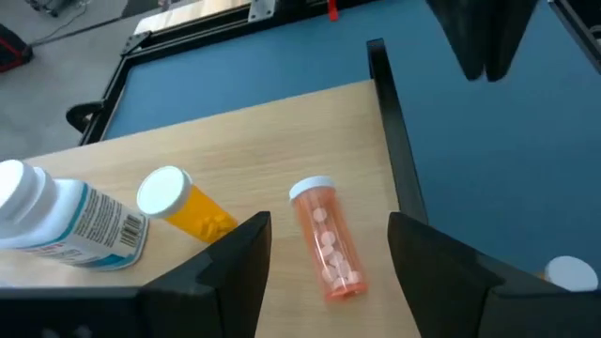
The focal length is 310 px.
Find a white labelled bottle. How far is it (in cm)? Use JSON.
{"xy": [65, 216], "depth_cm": 15.2}
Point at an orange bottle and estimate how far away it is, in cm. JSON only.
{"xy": [183, 203], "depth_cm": 13.8}
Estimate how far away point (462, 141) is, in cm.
33.5
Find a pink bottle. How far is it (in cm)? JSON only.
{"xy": [328, 246], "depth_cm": 16.0}
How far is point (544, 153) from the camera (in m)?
0.30
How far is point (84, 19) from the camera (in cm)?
305.6
